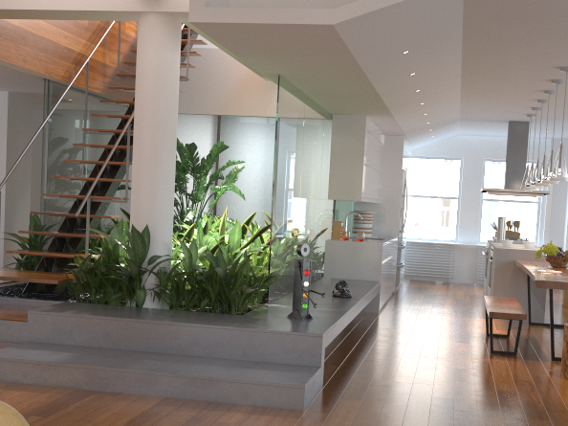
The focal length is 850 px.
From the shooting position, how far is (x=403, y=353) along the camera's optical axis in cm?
710

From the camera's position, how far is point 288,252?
306 inches

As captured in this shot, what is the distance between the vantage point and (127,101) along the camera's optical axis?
351 inches

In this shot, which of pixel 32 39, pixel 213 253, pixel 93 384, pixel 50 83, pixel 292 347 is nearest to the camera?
pixel 93 384

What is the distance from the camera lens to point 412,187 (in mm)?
14885

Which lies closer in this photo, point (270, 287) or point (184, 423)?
point (184, 423)

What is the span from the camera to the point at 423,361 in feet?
22.3

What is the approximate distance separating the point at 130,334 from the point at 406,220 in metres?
8.92

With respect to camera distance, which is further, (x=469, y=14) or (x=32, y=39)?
(x=32, y=39)

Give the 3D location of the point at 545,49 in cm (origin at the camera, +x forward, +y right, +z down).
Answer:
(668, 205, -128)

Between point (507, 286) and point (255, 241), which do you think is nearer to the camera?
point (255, 241)

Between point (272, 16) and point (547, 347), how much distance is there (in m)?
4.43

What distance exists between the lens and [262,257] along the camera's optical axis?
25.7 feet

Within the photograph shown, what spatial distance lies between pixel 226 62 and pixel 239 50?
477 cm

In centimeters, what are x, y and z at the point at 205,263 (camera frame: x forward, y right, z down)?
(667, -62, 40)

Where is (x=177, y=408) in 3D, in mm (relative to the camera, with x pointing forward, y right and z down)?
(4875, -618, 1131)

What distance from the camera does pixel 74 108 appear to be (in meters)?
8.85

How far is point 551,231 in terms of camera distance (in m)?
14.2

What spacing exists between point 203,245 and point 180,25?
1.71m

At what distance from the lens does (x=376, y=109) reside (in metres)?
9.17

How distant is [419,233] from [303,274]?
890 cm

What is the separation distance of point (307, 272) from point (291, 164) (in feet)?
5.57

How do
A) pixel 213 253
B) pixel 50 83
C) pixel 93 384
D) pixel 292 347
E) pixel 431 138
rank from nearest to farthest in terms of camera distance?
pixel 93 384 < pixel 292 347 < pixel 213 253 < pixel 50 83 < pixel 431 138
